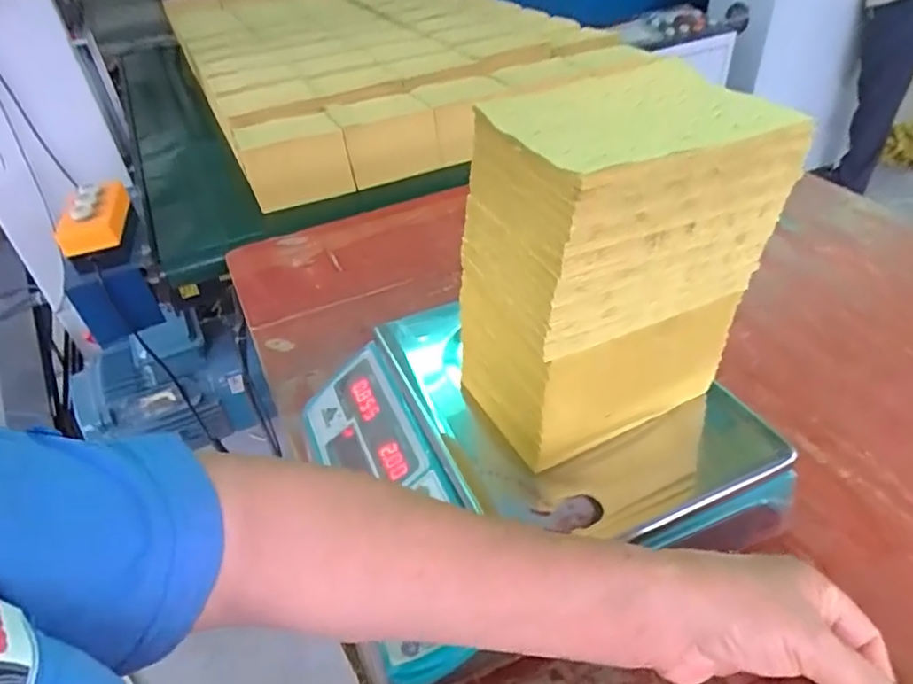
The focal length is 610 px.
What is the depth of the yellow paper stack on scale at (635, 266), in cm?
42.4
